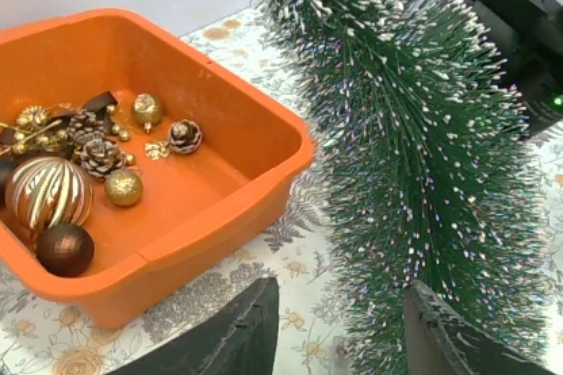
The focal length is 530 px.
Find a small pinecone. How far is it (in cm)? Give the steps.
Location: (187, 134)
Opposite edges: (185, 119), (185, 155)
Size in pixels = 155 − 119 = 36 px
Actual size ≈ 4.0 cm
Distance = focal length × actual size / size in pixels = 530 × 4.0 / 36 = 58.9 cm
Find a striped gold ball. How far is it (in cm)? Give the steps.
Location: (46, 191)
Opposite edges: (33, 159), (59, 223)
Size in pixels = √((59 − 33)² + (223 − 159)²) = 69 px
Actual size ≈ 6.5 cm
Distance = focal length × actual size / size in pixels = 530 × 6.5 / 69 = 49.9 cm
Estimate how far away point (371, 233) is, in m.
0.22
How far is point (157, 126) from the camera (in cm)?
65.1
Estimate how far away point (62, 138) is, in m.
0.60
